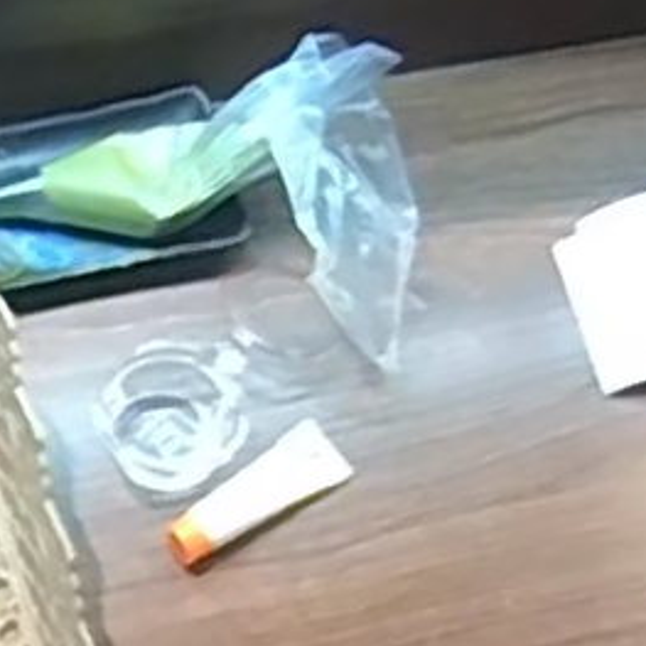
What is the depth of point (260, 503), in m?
0.672
